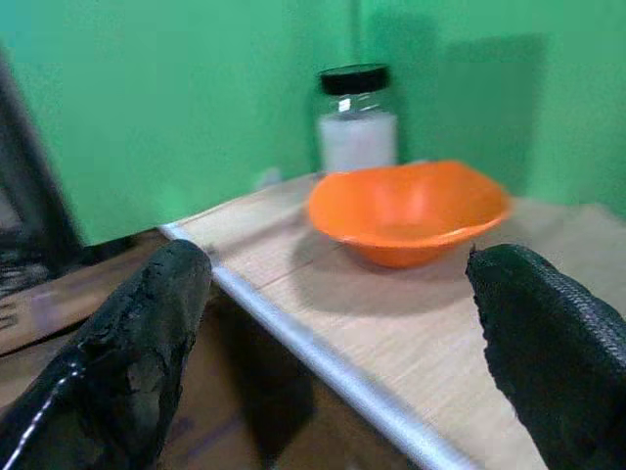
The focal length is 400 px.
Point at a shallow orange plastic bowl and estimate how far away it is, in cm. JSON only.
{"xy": [405, 214], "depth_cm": 44.8}
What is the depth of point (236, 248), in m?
0.453
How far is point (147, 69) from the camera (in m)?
0.482
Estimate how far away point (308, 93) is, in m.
0.582
